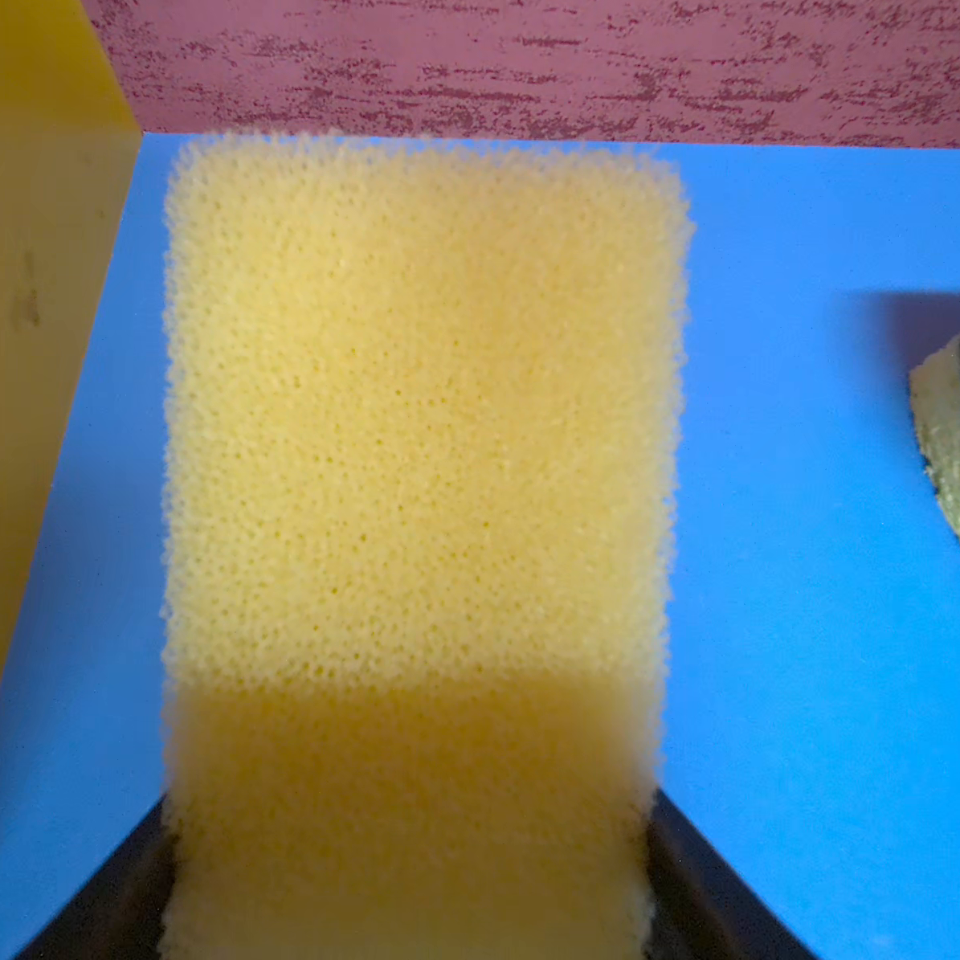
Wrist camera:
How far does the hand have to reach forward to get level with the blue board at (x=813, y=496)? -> about 0.048 metres
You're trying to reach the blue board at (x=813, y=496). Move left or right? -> right
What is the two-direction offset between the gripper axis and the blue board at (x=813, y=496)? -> 0.094 metres right / 0.026 metres up
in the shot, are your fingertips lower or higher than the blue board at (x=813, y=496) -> lower
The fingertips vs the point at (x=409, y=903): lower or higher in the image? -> higher
